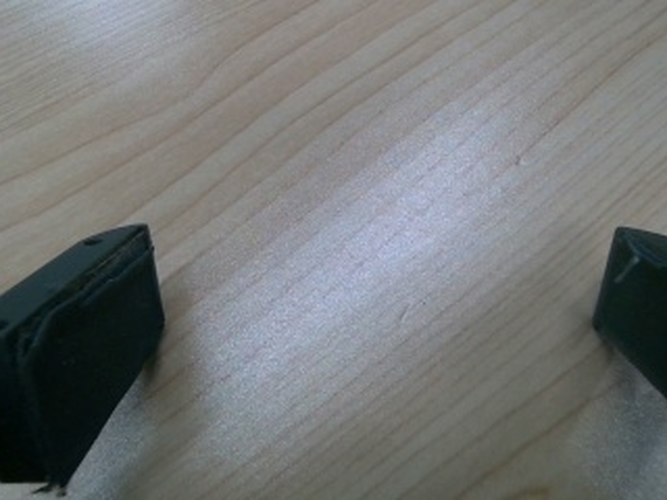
How far is the point at x=290, y=340 from me, looking through this camera, in centimetres?
About 9.6 cm from the camera.
Now find how far the point at x=553, y=113 is from the point at x=290, y=340. I need it in centimetres.
About 9.1 cm.
What is the distance between the camera and the point at x=61, y=94, in centimetres?
About 12.3 cm from the camera.
Find the depth of the point at x=561, y=255. I need it in centimetres.
The camera is 10.3 cm from the point at x=561, y=255.
Work out how far the point at x=105, y=465 is from the camera's viewpoint. I need it in centimetres.
Roughly 8.8 cm.
Give the 3D distance separating the point at x=609, y=203 and the point at x=61, y=94. I need it in centimetres.
Straight line: 14.4 cm.
depth of the point at x=609, y=203
I need it in centimetres.
Looks like 10.8 cm.
Depth reading at the point at x=553, y=113, in centimetres?
Estimated at 11.9 cm.
